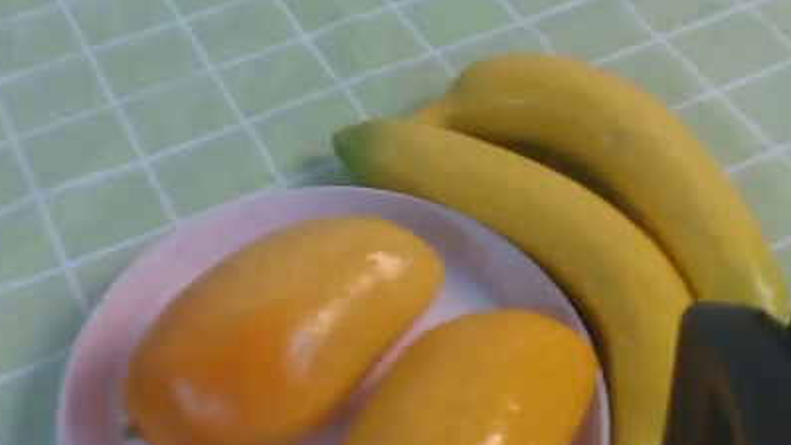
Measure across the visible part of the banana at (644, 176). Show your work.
Real size ≈ 13.9 cm
Opposite edges: (470, 65), (776, 261)
Size in the image = sqrt((776 - 470)^2 + (261 - 65)^2) = 363 px
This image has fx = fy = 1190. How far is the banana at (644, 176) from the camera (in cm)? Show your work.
Distance = focal length * real size / size in the image = 1190 * 13.9 / 363 = 45.6 cm
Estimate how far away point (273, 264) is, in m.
0.385
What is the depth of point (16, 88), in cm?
53.3
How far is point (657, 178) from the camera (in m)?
0.423
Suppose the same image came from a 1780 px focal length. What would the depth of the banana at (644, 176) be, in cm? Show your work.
Distance = focal length * real size / size in the image = 1780 * 13.9 / 363 = 68.2 cm
